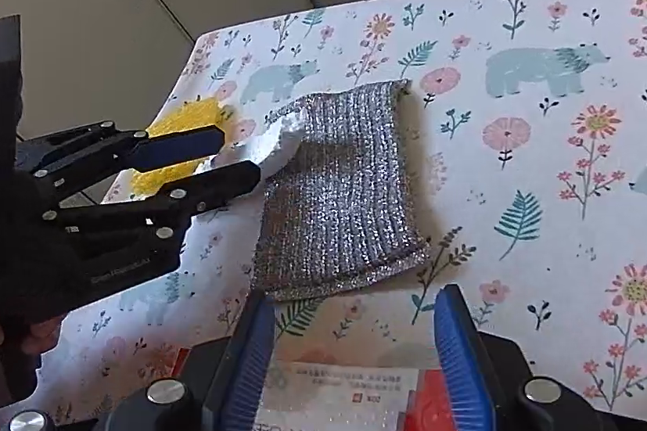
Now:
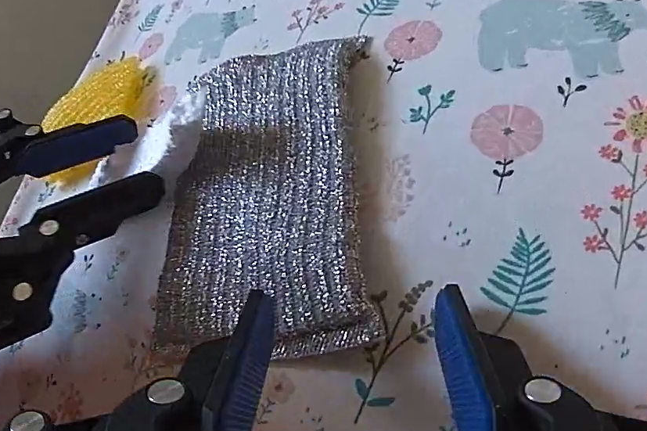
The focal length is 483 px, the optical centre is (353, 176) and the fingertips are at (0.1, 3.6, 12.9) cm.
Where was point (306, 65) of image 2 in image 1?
[365, 98]
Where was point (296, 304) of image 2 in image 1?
[370, 247]
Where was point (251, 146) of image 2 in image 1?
[327, 152]
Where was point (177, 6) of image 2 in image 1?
[247, 60]
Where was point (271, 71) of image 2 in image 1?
[338, 103]
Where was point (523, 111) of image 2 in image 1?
[517, 120]
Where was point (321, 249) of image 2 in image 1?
[385, 210]
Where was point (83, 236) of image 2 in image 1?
[202, 203]
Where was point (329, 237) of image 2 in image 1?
[391, 203]
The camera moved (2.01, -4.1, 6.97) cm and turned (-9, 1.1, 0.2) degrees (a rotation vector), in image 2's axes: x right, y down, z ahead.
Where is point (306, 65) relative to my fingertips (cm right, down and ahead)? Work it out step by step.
Same point in image 1: (365, 98)
Lens distortion: small
Corrected for the turn = (365, 98) rotated by (9, -1.1, -0.2) degrees = (356, 17)
Shift in x = 356 - 306 = 50 px
Pixels from centre = 356 - 353 = 3 px
Depth = (focal length * move right - pixels from centre * move ahead) / shift = (483 * 2.01 - 3 * 6.97) / 50 = (970.83 - 20.91) / 50 = 949.92 / 50 = 19.0 cm
Right of the camera = (x - centre x) * depth / focal length = (306 - 353) * 19.0 / 483 = -1.8 cm
Down from the camera = (y - centre y) * depth / focal length = (65 - 176) * 19.0 / 483 = -4.4 cm
From the fingertips = (right, down, depth) - fingertips = (-1.8, -4.4, 19.0) - (0.1, 3.6, 12.9) = (-1.9, -8.0, 6.1) cm
Between the fingers? no
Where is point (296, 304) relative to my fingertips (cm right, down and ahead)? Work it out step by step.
Same point in image 1: (370, 247)
Lens distortion: small
Corrected for the turn = (370, 247) rotated by (9, -1.1, -0.2) degrees = (361, 171)
Shift in y = 171 - 304 = -133 px
Pixels from centre = 171 - 176 = -5 px
Depth = (focal length * move down - pixels from centre * move ahead) / shift = (483 * (-4.1) - (-5) * 6.97) / (-133) = (-1980.3 - (-34.85)) / (-133) = -1945.45 / (-133) = 14.6 cm
Right of the camera = (x - centre x) * depth / focal length = (296 - 353) * 14.6 / 483 = -1.7 cm
Down from the camera = (y - centre y) * depth / focal length = (304 - 176) * 14.6 / 483 = 3.9 cm
From the fingertips = (right, down, depth) - fingertips = (-1.7, 3.9, 14.6) - (0.1, 3.6, 12.9) = (-1.8, 0.3, 1.7) cm
Between the fingers? no
